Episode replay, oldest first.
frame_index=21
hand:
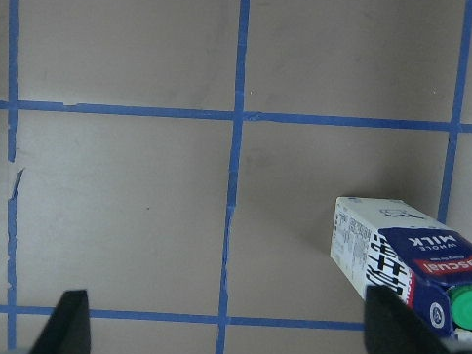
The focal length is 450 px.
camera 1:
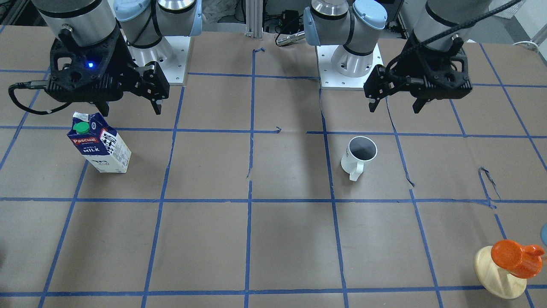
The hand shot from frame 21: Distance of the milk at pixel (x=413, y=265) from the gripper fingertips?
approx 250 mm
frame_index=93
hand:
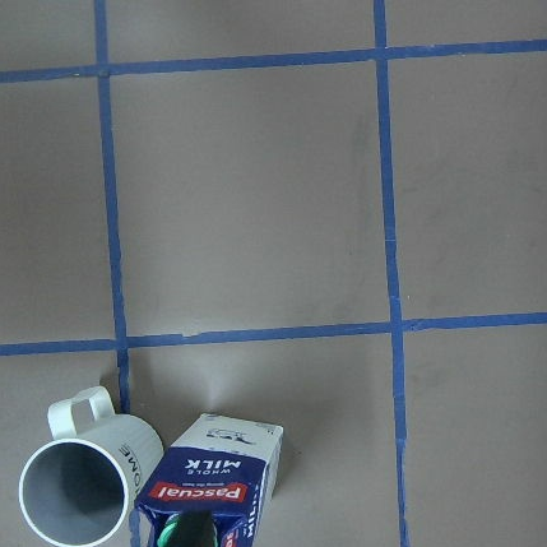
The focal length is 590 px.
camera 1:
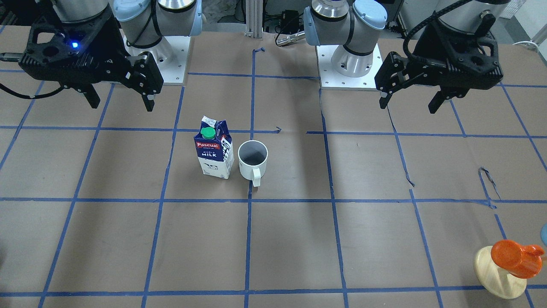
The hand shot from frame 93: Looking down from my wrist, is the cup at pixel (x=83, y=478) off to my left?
Yes
